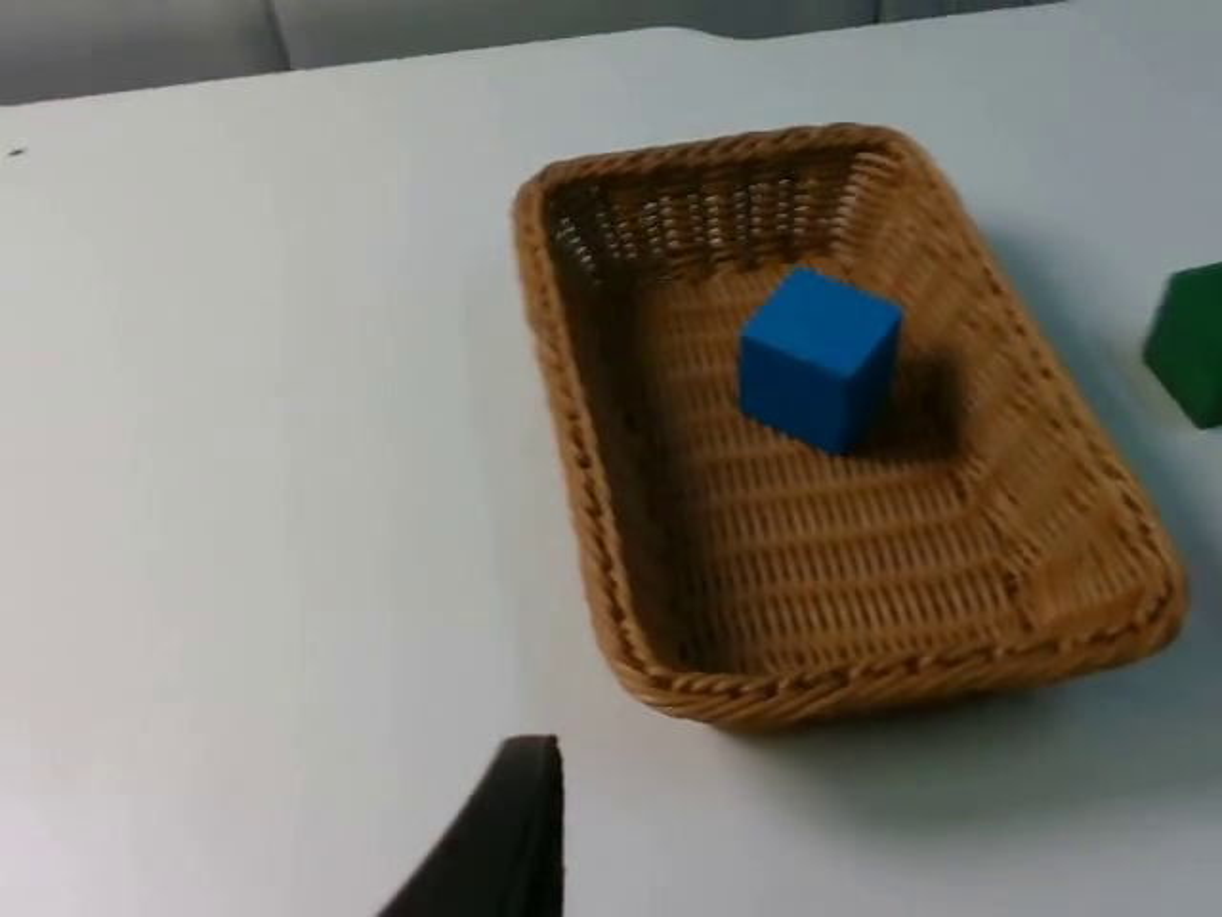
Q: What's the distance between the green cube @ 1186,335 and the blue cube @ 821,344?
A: 16.9 cm
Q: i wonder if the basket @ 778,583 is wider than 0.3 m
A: no
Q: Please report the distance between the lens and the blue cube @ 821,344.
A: 47.7 cm
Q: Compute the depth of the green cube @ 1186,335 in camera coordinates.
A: 51.5 cm
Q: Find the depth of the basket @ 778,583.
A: 47.0 cm
